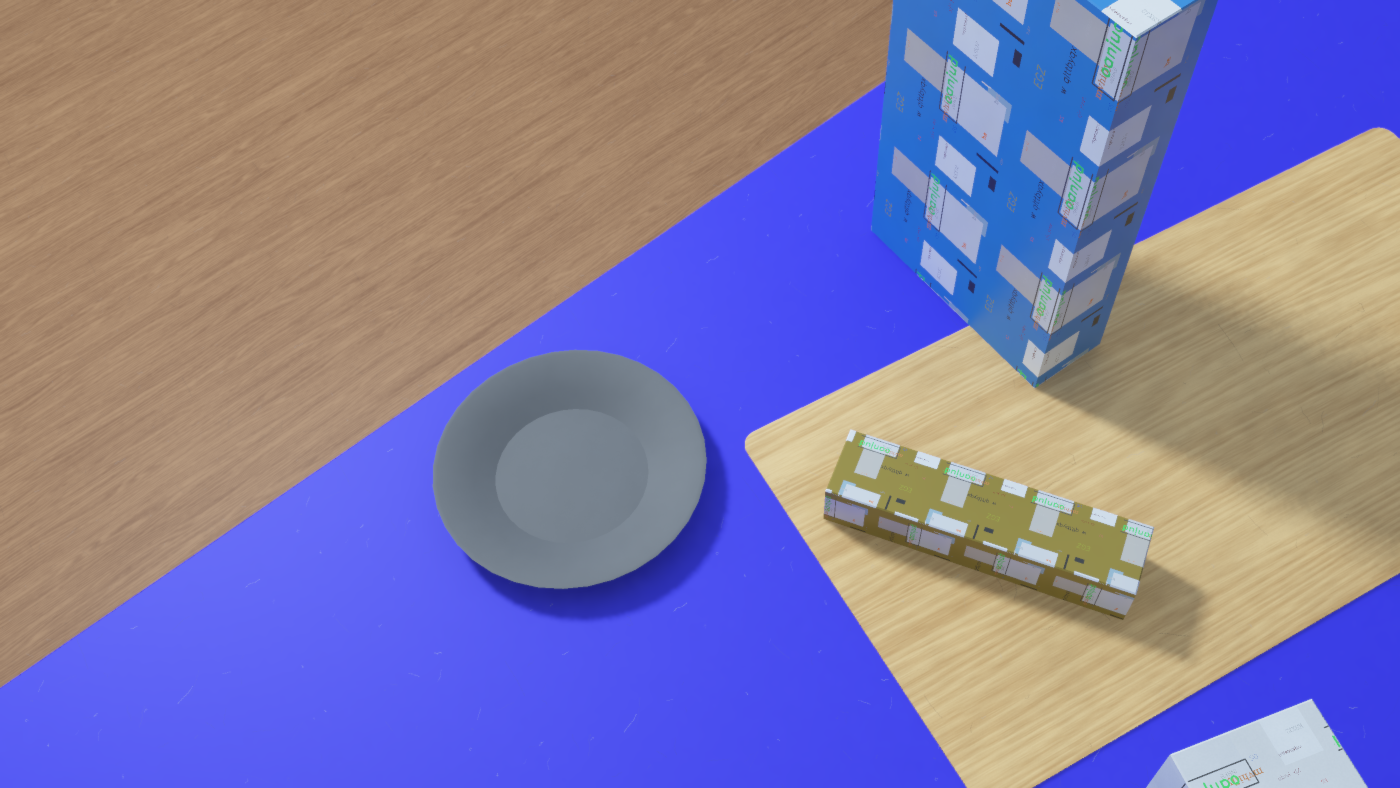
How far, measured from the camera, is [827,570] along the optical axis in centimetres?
90.0

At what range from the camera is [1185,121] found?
3.583 ft

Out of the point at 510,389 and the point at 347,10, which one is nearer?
the point at 510,389

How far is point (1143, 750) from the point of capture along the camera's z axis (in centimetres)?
83.3

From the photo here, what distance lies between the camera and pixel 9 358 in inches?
79.80

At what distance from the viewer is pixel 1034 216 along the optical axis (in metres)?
0.857

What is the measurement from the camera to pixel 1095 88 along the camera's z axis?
0.746m

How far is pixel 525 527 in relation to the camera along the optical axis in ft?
3.026

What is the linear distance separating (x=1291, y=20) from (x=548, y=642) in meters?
0.768

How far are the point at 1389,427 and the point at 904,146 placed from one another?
36.6 centimetres

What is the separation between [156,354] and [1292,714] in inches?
68.08

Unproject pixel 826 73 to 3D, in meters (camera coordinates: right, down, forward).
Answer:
(0.199, -0.505, 2.263)

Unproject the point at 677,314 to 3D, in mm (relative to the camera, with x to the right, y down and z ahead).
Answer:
(-16, -56, 1013)

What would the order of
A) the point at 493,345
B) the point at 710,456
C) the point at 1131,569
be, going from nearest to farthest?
the point at 1131,569, the point at 710,456, the point at 493,345

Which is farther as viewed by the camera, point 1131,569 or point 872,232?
point 872,232

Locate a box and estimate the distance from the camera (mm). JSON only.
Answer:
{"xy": [988, 524], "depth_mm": 871}

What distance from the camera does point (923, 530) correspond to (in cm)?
88.0

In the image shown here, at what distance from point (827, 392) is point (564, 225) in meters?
1.205
